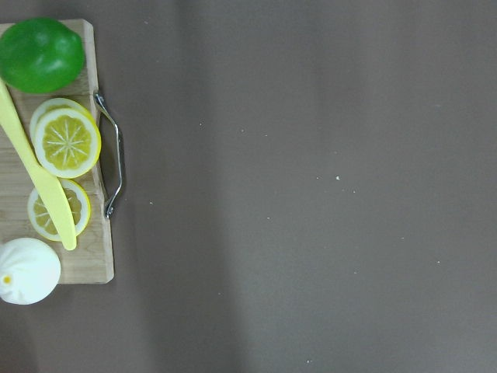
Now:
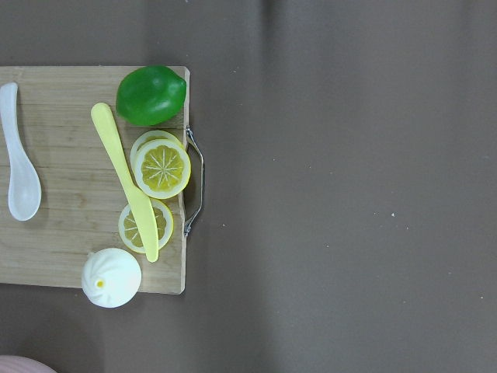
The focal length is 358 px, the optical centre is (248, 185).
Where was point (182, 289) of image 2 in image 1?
[110, 277]
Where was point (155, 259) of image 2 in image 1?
[74, 247]
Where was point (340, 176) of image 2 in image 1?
[276, 138]
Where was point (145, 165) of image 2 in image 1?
[47, 141]
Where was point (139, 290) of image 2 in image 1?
[59, 282]
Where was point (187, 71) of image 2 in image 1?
[88, 25]
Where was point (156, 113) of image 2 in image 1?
[46, 76]
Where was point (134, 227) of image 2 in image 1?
[45, 212]
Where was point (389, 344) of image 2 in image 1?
[341, 318]
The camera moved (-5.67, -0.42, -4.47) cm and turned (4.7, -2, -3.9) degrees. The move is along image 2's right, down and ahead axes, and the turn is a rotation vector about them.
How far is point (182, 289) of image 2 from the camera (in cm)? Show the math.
Match in image 1: (110, 277)
Lens distortion: small
Corrected for the turn = (110, 277) rotated by (-4.7, 2, 3.9) degrees = (114, 298)
Shift in x = 114 - 182 = -68 px
Pixels from centre = 114 - 248 = -134 px
Depth = (focal length * move right - pixels from centre * move ahead) / shift = (358 * (-5.67) - (-134) * (-4.47)) / (-68) = (-2029.86 - 598.98) / (-68) = -2628.84 / (-68) = 38.7 cm
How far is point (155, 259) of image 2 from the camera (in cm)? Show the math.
Match in image 1: (74, 247)
Lens distortion: small
Corrected for the turn = (74, 247) rotated by (-4.7, 2, 3.9) degrees = (82, 265)
Shift in x = 82 - 155 = -73 px
Pixels from centre = 82 - 248 = -166 px
Depth = (focal length * move right - pixels from centre * move ahead) / shift = (358 * (-5.67) - (-166) * (-4.47)) / (-73) = (-2029.86 - 742.02) / (-73) = -2771.88 / (-73) = 38.0 cm
